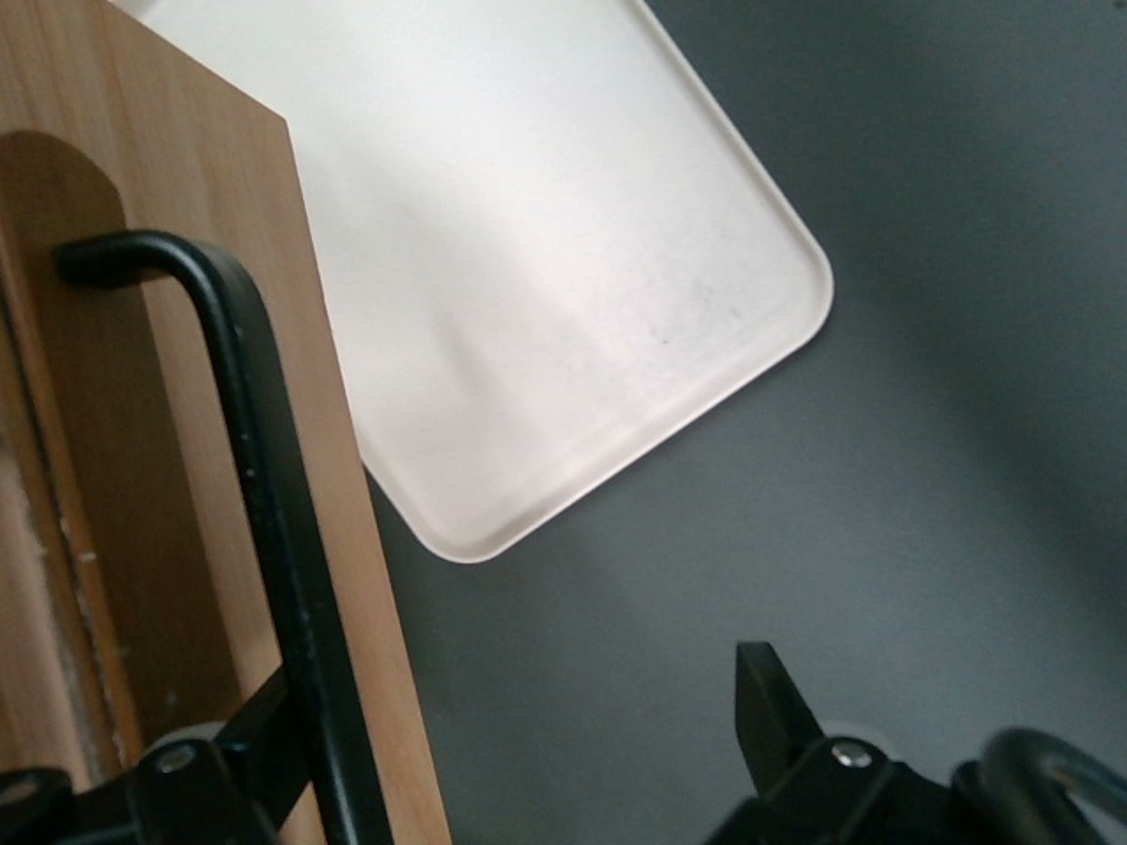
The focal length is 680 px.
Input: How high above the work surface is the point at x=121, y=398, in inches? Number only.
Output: 10.3
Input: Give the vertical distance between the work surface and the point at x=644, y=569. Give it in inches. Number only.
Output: 0.0
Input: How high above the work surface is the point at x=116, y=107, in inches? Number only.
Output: 9.4
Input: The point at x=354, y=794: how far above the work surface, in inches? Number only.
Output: 10.8
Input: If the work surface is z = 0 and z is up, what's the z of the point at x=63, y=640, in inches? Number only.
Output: 11.2
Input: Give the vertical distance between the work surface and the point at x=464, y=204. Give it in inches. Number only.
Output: 0.0
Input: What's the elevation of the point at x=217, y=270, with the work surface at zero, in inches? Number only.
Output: 10.5
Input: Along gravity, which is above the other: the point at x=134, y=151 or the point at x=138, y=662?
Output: point at x=138, y=662
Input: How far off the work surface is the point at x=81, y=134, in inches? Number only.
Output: 9.9
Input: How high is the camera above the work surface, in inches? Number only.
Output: 14.8
